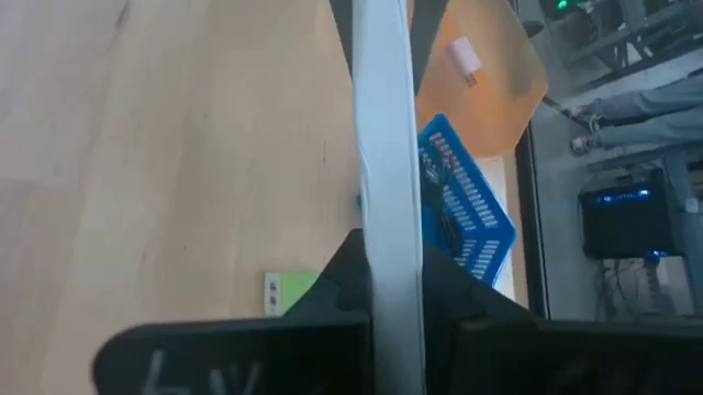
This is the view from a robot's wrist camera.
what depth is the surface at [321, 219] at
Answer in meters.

That's 0.301 meters.

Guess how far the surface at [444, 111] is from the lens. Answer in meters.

Roughly 0.392 meters.

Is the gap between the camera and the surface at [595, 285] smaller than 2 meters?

No

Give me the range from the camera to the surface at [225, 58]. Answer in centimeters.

The camera is 27.7 centimeters from the surface at [225, 58].

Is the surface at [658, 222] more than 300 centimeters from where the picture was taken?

No

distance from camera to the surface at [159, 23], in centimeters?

25.2 centimeters, roughly.

